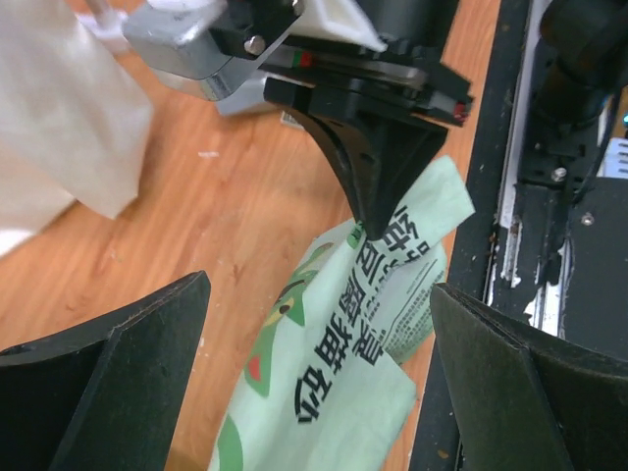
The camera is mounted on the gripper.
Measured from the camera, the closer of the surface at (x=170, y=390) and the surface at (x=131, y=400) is the surface at (x=131, y=400).
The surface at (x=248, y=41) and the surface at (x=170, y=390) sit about 0.105 m from each other.
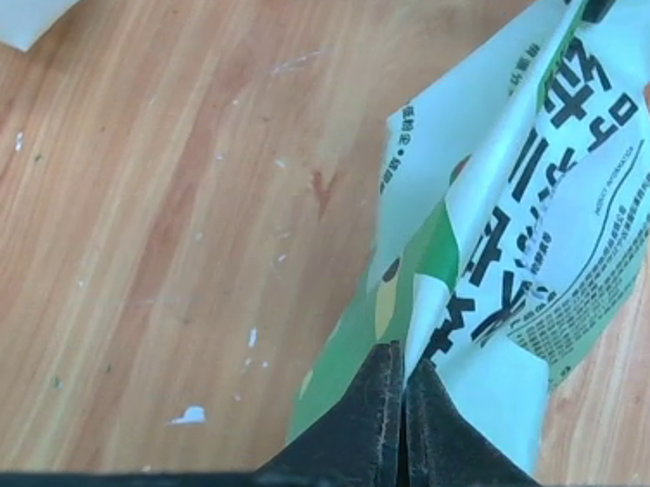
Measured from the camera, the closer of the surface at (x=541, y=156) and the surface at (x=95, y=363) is the surface at (x=541, y=156).
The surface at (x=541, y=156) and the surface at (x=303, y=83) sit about 0.169 m from each other.
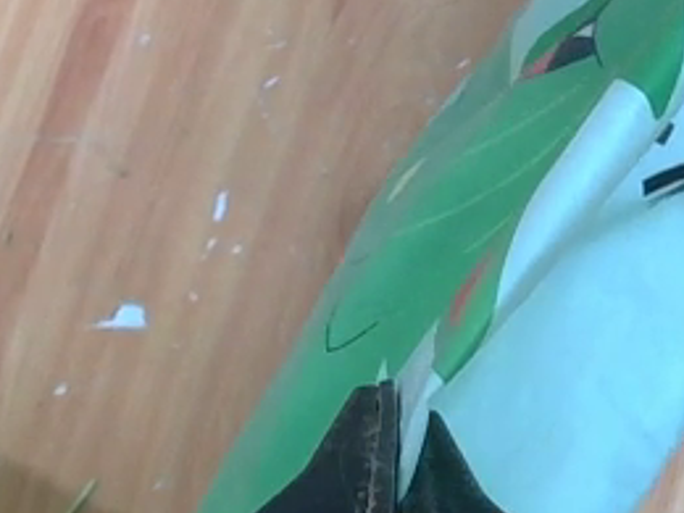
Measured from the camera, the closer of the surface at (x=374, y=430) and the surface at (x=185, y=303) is the surface at (x=374, y=430).
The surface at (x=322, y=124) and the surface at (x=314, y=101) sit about 0.007 m from each other.
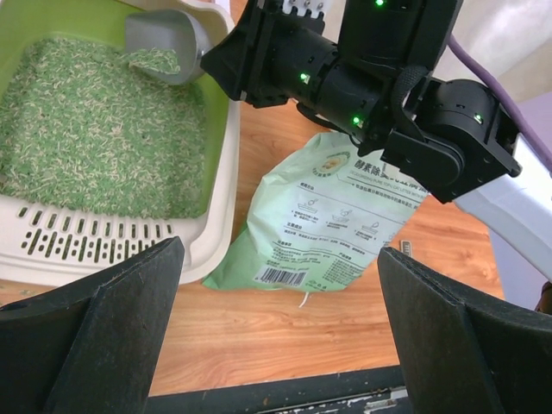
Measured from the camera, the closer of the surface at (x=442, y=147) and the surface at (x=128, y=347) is the surface at (x=128, y=347).
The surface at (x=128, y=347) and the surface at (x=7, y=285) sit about 0.351 m from each other.
